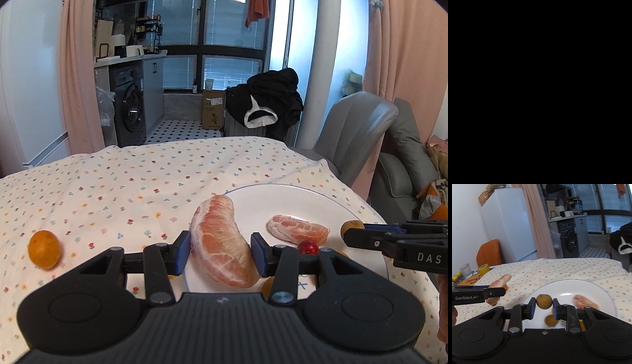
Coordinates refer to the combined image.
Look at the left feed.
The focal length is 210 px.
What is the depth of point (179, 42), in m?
2.145
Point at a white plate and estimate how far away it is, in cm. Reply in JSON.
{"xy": [279, 195], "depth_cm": 25.0}
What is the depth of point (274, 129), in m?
1.095
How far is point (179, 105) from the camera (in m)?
2.531
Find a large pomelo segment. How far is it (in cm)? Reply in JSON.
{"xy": [224, 240], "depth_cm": 14.0}
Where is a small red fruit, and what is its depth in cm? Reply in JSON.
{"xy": [308, 247], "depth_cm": 19.5}
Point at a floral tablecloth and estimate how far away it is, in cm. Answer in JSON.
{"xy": [139, 182], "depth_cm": 29.9}
